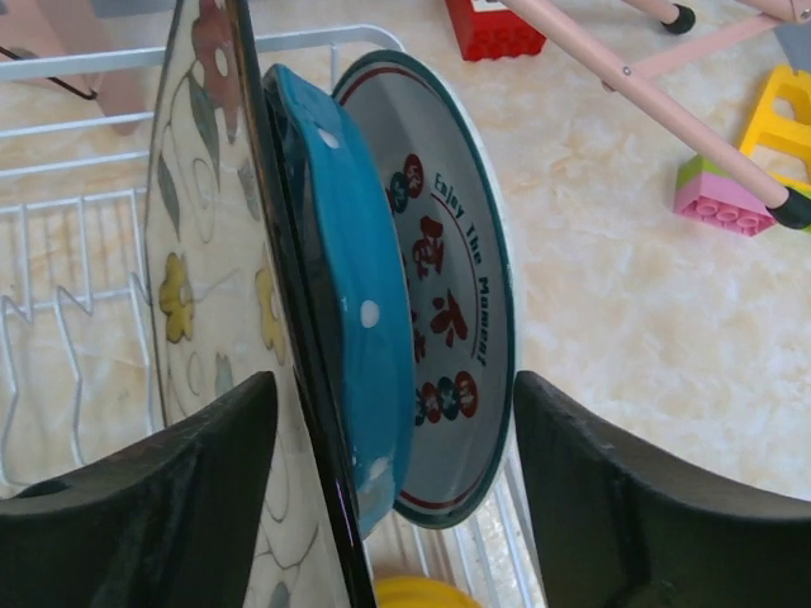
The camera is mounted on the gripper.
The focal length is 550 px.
Query: The dish rack located at (13, 367) — left of the gripper or not? True or false?
Result: true
Query: How far ahead along the tool axis is the dish rack located at (13, 367) from the TCP? Reply in plain English.
Result: Depth-wise, along the approach, the dish rack located at (13, 367) lies in front of the fingers by 9.3 centimetres.
